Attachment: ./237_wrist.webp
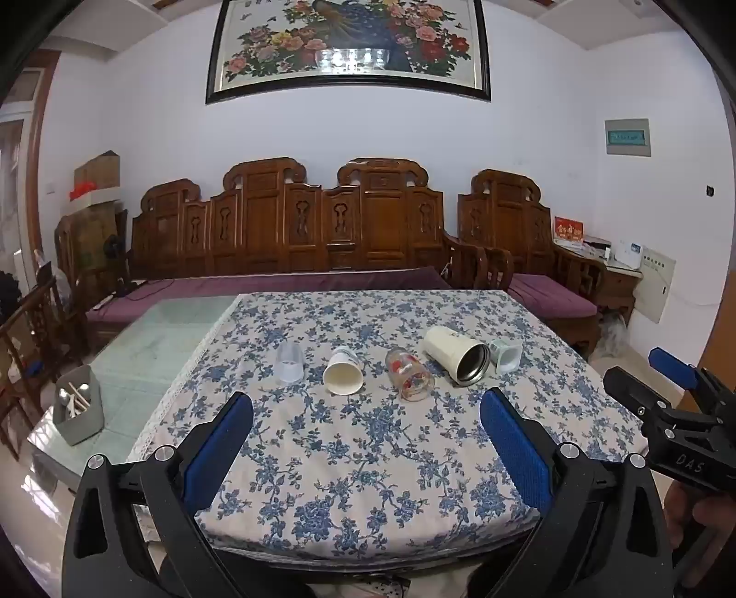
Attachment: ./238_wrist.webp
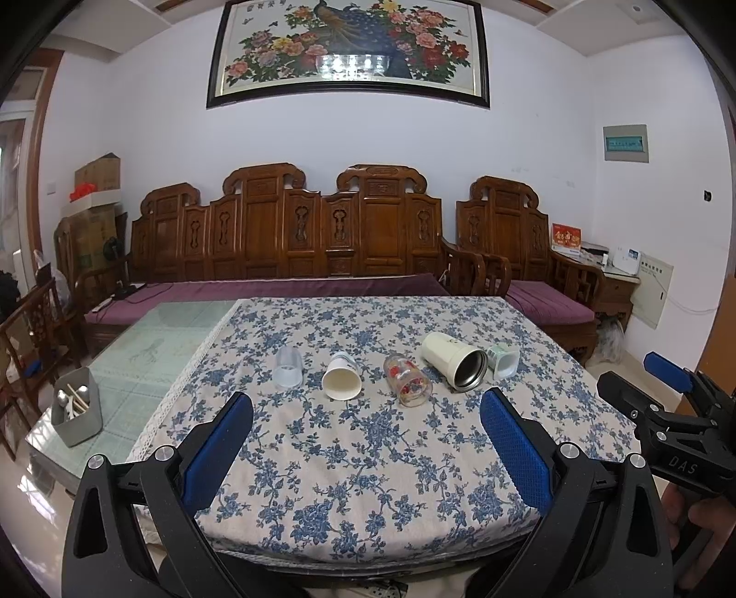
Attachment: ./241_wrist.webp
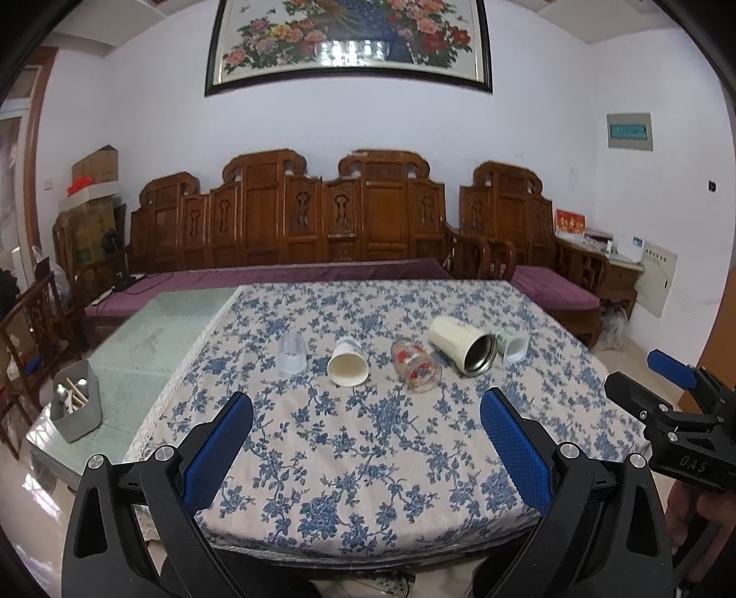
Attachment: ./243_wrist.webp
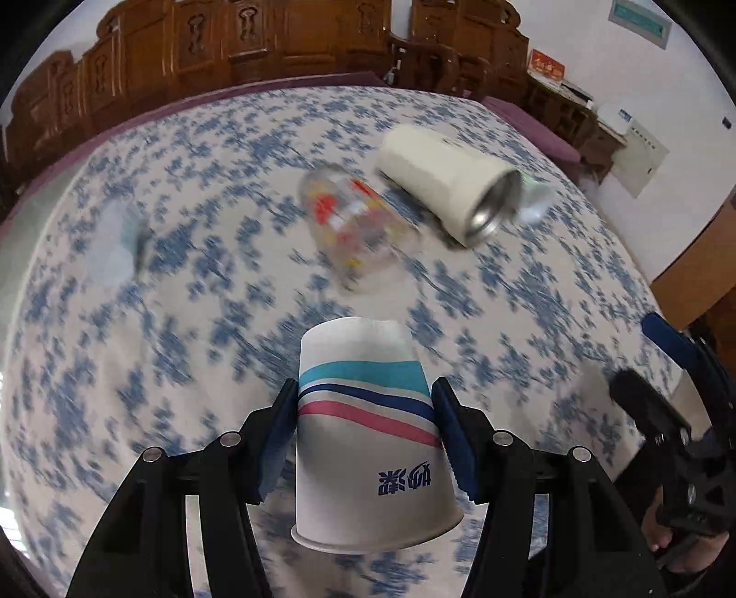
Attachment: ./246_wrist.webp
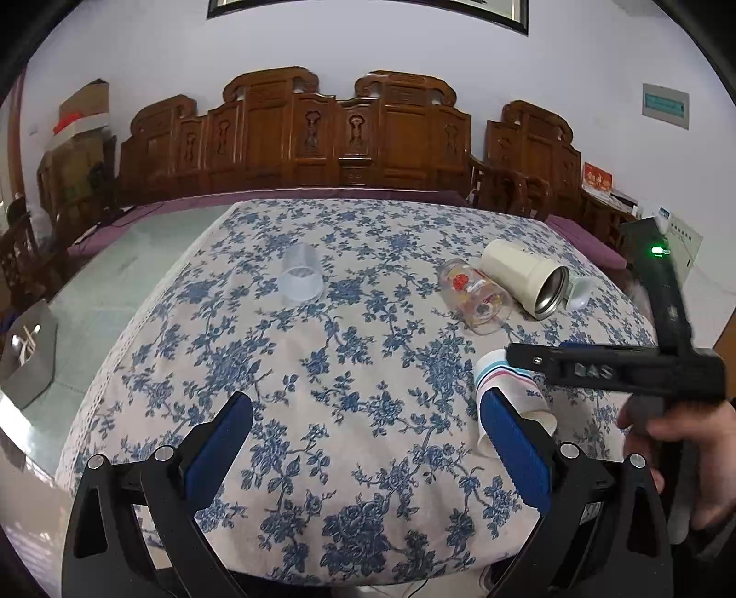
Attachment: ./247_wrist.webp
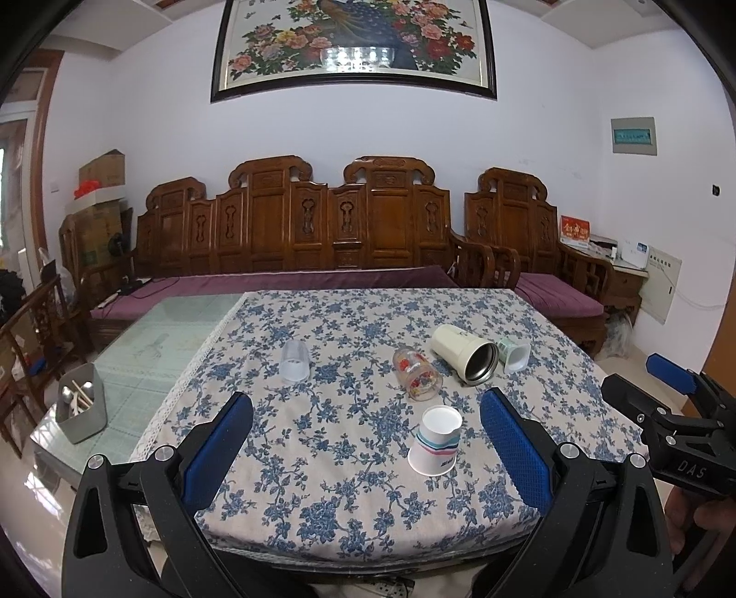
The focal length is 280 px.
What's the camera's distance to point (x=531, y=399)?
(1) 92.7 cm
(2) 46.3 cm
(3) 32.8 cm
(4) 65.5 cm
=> 2
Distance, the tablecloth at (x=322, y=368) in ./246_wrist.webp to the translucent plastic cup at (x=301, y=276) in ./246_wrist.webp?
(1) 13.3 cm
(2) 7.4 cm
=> 1
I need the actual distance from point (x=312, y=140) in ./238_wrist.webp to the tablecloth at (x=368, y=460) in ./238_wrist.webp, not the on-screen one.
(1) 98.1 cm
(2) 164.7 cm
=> 2
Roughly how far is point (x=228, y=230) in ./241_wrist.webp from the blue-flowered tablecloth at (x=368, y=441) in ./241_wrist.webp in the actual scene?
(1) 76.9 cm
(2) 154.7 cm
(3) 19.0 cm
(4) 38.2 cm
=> 2
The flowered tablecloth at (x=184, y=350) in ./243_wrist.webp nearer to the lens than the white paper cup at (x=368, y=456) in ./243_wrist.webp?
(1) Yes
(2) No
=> 2
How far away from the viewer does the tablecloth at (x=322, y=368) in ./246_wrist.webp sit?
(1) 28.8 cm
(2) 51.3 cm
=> 1
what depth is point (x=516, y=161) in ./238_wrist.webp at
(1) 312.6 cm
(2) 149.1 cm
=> 2
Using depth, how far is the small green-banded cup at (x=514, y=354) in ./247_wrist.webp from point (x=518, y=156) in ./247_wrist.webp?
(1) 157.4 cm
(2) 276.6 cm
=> 1
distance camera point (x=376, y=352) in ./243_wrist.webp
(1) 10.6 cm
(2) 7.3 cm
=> 1
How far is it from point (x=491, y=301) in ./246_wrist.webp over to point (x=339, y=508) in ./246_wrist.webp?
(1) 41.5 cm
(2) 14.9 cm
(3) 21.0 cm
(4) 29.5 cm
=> 4
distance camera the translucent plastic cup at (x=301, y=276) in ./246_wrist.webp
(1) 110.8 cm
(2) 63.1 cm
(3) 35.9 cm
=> 3
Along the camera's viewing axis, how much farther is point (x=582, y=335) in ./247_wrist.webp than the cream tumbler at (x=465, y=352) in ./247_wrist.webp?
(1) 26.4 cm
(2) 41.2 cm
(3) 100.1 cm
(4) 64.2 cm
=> 4
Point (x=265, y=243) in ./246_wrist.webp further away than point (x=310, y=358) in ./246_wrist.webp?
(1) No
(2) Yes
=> 2
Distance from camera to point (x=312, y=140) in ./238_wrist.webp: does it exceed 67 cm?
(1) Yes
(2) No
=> 1
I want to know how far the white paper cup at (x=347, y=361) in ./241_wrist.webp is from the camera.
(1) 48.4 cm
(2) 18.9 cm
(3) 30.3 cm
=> 1
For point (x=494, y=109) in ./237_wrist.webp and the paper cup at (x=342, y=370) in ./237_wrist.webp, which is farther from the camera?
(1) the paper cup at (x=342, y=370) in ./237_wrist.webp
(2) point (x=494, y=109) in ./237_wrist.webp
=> 2
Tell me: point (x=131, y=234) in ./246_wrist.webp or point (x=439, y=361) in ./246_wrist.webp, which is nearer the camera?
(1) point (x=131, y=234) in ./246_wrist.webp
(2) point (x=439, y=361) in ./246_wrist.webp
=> 2
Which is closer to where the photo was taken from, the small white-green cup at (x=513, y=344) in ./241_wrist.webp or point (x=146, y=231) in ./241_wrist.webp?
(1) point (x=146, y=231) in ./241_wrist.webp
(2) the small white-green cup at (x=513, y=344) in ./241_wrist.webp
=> 2
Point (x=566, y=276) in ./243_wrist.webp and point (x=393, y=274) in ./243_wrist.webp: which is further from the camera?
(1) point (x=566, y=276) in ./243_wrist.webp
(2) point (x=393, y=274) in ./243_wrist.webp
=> 1
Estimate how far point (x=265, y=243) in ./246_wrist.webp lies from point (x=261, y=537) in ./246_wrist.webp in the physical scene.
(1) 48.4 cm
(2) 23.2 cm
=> 1
